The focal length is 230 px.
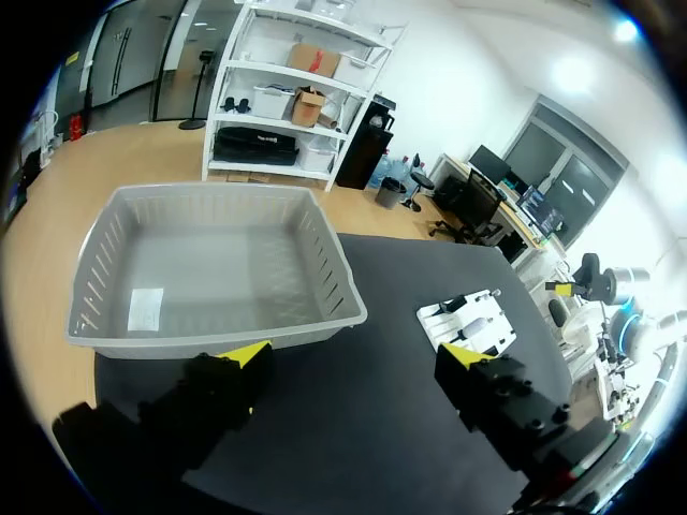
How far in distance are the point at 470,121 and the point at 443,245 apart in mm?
2718

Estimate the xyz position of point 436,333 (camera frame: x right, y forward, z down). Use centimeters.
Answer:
(14.0, 35.3, 12.0)

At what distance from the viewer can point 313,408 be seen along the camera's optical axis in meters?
0.21

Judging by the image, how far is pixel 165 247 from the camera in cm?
25.1

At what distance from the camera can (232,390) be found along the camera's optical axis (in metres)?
0.06

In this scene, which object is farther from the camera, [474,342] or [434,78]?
[434,78]

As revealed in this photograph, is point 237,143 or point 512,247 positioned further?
point 512,247

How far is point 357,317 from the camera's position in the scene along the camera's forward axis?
9.10 inches

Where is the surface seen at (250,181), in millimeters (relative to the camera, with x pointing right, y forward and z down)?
(-858, 1660, -673)

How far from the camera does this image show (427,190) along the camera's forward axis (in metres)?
3.06

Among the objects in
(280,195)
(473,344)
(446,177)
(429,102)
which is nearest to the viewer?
(280,195)

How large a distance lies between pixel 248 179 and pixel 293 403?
184.6 cm

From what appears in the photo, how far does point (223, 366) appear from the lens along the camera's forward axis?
0.07 metres

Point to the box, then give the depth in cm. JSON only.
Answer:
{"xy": [349, 291], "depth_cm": 25.4}

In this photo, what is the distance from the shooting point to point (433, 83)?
5.756 feet

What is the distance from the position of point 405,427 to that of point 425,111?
2.73m

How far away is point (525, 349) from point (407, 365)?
42.2 centimetres

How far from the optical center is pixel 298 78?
1.39 m
